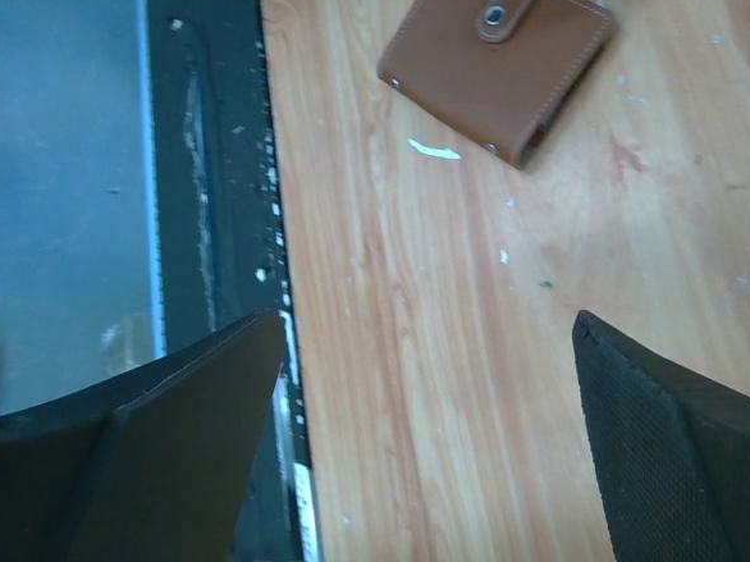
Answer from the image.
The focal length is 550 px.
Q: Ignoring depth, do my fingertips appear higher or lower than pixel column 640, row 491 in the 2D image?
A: In the 2D image, the fingertips appear higher than pixel column 640, row 491.
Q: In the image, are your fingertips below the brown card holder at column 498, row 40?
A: Yes.
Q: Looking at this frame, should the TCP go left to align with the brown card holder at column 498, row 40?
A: no
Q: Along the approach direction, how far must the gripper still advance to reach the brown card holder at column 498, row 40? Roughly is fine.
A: About 17 cm along the axis.
